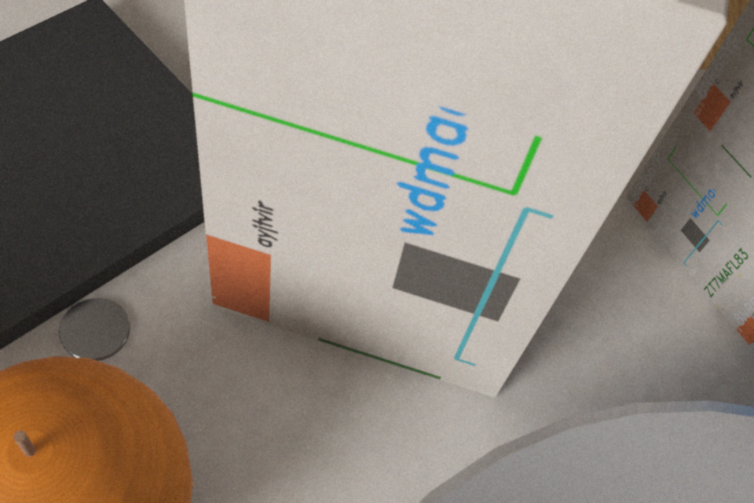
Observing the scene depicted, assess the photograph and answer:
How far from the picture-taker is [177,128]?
0.313 meters

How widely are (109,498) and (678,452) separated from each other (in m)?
0.151

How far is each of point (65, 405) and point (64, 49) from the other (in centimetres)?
16.8

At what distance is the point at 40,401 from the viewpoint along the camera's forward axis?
205mm

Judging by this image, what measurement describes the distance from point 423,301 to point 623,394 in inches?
3.42

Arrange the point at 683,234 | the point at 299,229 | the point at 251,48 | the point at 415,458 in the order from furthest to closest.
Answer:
1. the point at 683,234
2. the point at 415,458
3. the point at 299,229
4. the point at 251,48

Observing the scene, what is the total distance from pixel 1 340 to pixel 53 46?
116 millimetres

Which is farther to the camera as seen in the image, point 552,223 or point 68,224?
point 68,224

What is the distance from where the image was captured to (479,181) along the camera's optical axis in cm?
19.5

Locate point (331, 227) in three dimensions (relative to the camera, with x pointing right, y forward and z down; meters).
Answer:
(-0.012, 0.228, -0.006)

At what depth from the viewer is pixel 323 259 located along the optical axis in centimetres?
24.3

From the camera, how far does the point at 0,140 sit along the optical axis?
302 mm

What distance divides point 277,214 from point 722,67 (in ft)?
0.462

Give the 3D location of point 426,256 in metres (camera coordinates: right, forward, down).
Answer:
(0.012, 0.226, 0.001)

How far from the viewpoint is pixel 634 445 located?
0.243 m

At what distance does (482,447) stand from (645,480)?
5.0cm

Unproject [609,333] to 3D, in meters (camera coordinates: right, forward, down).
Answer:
(0.078, 0.301, 0.028)

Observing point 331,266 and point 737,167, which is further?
point 737,167

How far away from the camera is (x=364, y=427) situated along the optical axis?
27.4 centimetres

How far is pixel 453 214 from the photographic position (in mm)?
208

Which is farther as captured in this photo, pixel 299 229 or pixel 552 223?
pixel 299 229

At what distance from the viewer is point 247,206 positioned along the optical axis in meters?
0.231

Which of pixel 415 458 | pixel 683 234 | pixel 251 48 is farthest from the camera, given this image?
pixel 683 234
